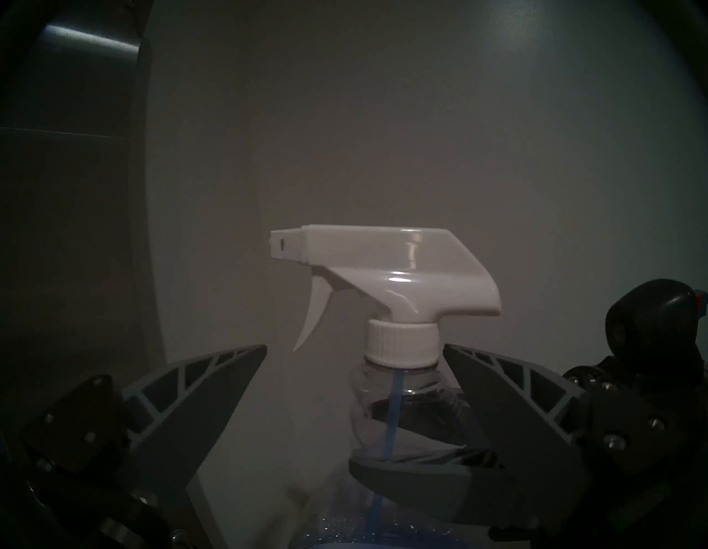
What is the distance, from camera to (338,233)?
0.105 meters

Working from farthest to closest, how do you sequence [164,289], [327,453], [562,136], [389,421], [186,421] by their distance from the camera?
[327,453], [562,136], [164,289], [389,421], [186,421]

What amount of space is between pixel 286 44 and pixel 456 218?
0.439 m

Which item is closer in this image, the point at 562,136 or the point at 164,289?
the point at 164,289

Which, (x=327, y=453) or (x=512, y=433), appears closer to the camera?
(x=512, y=433)

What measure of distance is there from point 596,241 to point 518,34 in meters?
0.351

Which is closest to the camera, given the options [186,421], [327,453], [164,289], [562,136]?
[186,421]

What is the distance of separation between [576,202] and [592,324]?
18.9 cm

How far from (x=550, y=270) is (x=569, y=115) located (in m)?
0.241

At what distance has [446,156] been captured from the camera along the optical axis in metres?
0.390

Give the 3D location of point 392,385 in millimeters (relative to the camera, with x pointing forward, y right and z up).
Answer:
(98, 15, -41)

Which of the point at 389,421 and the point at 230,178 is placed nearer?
the point at 389,421

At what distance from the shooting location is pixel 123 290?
0.629 feet

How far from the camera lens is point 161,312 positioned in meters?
0.277

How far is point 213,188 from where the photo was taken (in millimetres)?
372

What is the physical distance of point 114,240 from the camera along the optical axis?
0.186 metres

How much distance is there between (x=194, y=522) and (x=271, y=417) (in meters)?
0.229

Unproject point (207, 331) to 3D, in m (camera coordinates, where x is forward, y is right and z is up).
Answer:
(0.337, -0.190, -0.073)

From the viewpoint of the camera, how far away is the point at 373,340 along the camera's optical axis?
0.105 metres

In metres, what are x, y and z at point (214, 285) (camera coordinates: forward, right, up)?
(0.358, -0.190, -0.014)

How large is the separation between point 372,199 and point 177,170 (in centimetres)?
27.7

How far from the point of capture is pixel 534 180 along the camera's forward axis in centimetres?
36.5

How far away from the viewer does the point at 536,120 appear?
0.353 m
